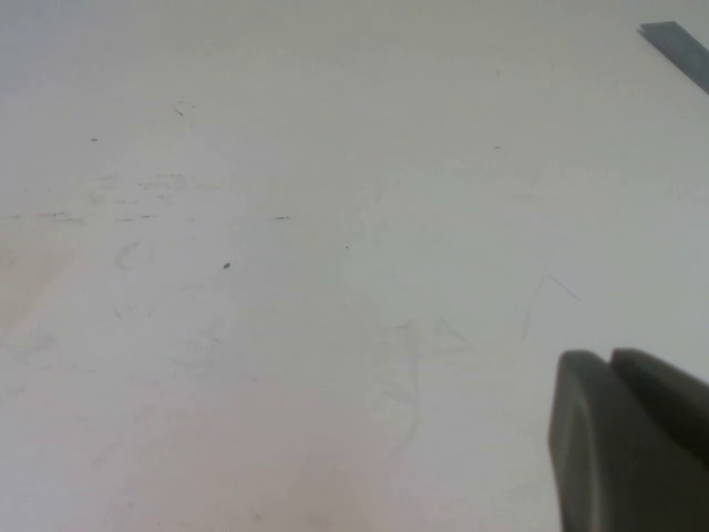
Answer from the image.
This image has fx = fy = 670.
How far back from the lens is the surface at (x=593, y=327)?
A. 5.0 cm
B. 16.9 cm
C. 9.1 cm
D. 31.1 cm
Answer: D
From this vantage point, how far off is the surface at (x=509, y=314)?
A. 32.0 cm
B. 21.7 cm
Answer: A
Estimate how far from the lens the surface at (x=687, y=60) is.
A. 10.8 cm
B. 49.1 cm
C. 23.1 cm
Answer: B
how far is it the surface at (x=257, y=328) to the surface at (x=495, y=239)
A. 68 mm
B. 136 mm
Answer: B
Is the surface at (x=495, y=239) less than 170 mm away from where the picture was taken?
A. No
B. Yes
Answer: A
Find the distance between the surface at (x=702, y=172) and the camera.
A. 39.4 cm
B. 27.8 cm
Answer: A
